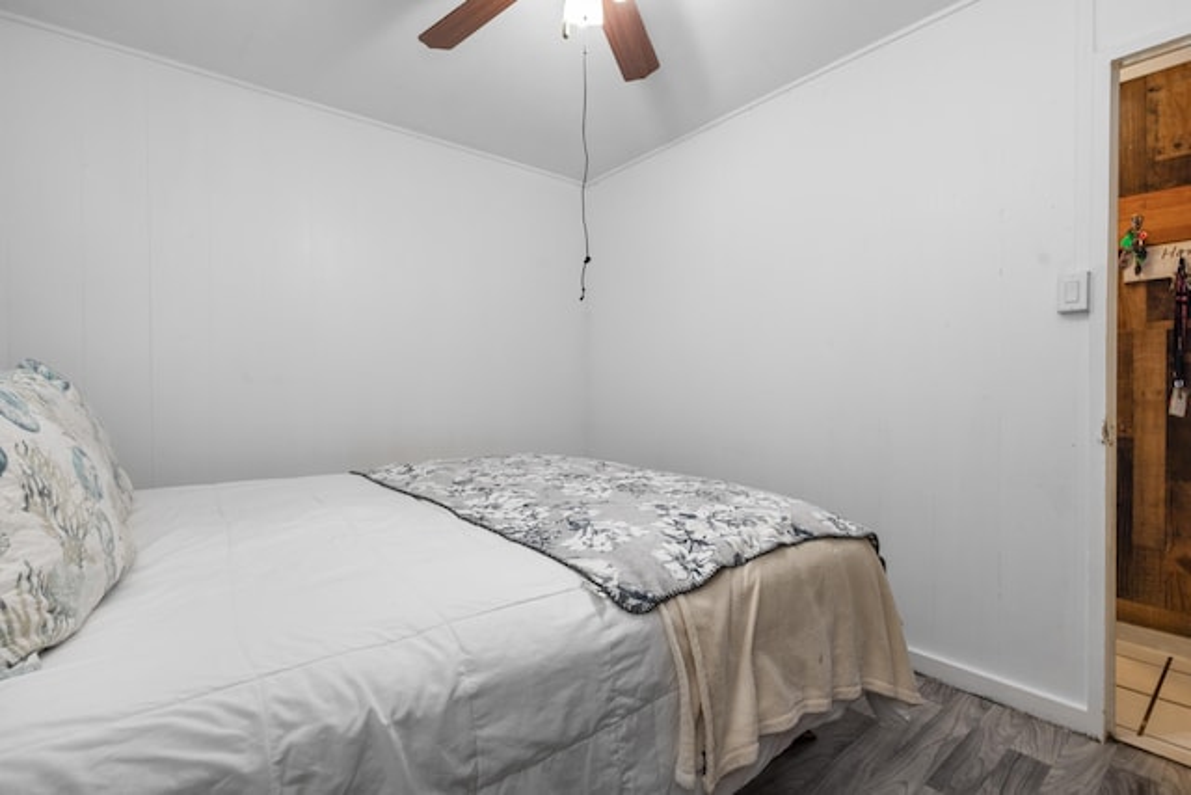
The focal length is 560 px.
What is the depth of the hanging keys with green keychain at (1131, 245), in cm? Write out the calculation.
Endpoints: (1138, 214), (1136, 274)
Physical span: about 25.8 cm
Apparent span = sqrt((1138 - 1136)^2 + (274 - 214)^2) = 60 px
Depth = focal length * physical span / apparent span = 560 * 25.8 / 60 = 240.8 cm
